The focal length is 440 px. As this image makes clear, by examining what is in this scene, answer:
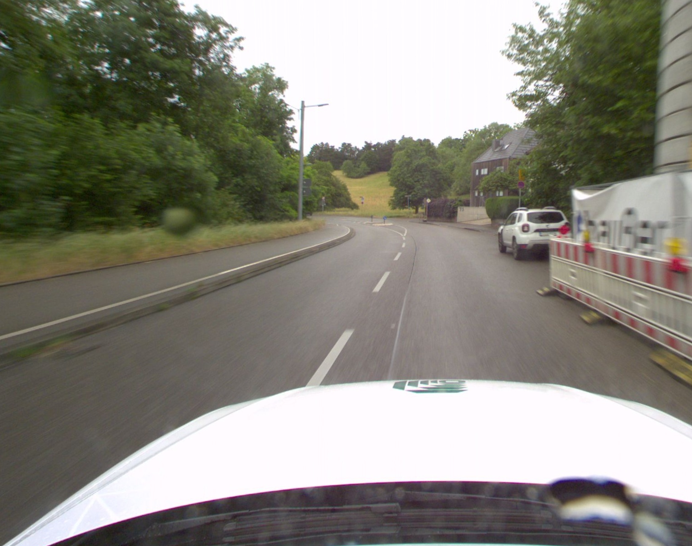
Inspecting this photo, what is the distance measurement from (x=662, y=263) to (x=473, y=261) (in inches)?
369

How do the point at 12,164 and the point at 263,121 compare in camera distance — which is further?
the point at 263,121

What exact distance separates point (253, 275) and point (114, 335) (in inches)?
215

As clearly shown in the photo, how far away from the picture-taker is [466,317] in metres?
6.44

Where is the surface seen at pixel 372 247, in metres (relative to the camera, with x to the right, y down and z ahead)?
(1.35, -1.18, 20.22)

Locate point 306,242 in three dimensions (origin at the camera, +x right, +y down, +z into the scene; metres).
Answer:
(-1.68, -1.47, 21.31)

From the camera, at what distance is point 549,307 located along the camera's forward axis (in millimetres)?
6796

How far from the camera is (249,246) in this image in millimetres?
18501

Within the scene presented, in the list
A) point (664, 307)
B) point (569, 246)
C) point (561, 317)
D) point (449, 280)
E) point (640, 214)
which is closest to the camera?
point (664, 307)

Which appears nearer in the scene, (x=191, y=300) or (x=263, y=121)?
(x=191, y=300)

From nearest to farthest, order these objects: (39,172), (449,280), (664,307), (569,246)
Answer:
(664,307) < (569,246) < (449,280) < (39,172)

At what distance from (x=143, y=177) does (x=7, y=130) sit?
329 inches

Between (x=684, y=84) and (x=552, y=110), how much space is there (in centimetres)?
1389

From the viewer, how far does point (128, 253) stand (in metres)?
12.5

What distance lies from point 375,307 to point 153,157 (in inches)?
564

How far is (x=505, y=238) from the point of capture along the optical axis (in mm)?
15435

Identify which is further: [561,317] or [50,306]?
[50,306]

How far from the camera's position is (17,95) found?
39.2 ft

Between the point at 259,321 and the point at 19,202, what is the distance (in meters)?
8.13

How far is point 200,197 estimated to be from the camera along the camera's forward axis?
2025cm

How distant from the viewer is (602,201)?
18.9ft

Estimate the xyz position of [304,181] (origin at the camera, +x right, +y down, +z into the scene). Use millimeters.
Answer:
(-3072, -7364, 36125)

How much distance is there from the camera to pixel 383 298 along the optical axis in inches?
313
